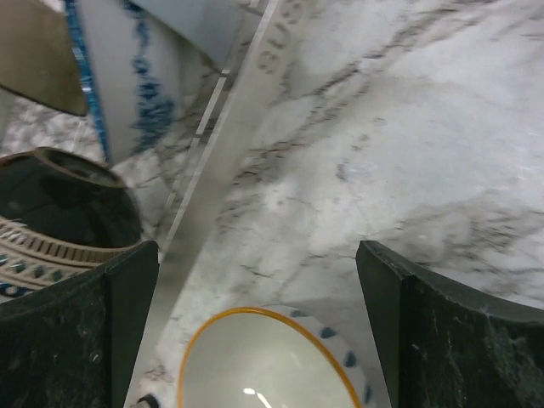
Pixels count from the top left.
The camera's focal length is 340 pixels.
the spot at (155, 347) depth (from camera) (cm): 27.3
depth reading for the spot at (248, 67) (cm): 16.7
distance camera to the spot at (448, 105) (cm): 17.5
closer to camera (the spot at (504, 202) vs the spot at (138, 343)): spot at (138, 343)
